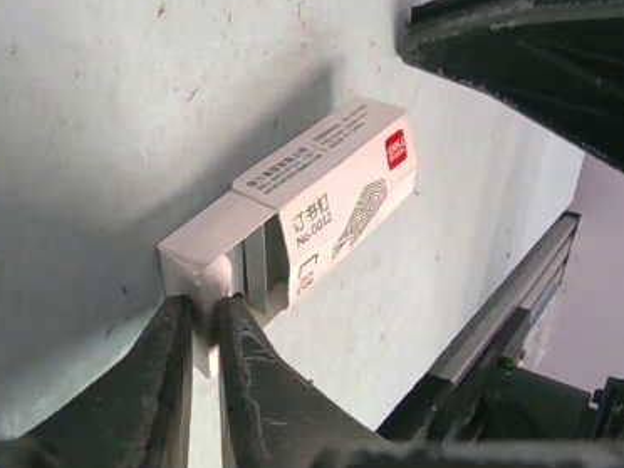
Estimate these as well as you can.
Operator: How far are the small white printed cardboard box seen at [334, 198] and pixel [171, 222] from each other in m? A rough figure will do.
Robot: roughly 0.04 meters
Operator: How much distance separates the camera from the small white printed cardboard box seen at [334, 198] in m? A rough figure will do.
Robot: roughly 0.17 meters
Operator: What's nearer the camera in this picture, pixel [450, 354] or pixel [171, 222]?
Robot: pixel [171, 222]
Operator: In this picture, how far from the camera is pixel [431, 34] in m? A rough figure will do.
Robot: roughly 0.22 meters
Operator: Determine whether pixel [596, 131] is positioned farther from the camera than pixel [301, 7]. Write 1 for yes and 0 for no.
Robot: 1
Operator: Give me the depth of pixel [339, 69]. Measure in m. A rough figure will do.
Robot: roughly 0.20 meters
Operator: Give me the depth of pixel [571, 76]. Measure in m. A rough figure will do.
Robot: roughly 0.21 meters
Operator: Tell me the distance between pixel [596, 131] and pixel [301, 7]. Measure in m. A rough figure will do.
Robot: roughly 0.10 meters
